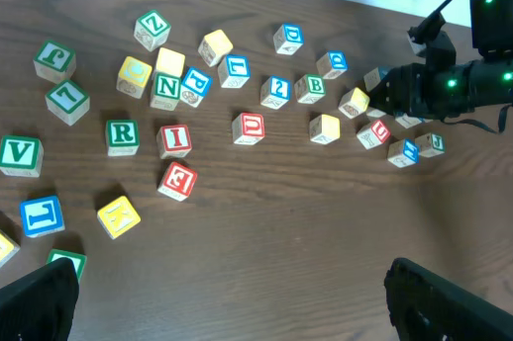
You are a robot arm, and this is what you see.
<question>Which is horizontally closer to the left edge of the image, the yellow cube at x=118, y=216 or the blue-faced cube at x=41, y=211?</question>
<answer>The blue-faced cube.</answer>
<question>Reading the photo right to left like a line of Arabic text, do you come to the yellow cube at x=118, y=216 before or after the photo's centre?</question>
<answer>After.</answer>
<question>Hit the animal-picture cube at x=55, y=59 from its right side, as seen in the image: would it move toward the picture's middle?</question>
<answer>No.</answer>
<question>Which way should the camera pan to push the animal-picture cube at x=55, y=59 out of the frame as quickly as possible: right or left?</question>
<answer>Right.</answer>
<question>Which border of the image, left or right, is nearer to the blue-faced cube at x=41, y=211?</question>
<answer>Left.</answer>
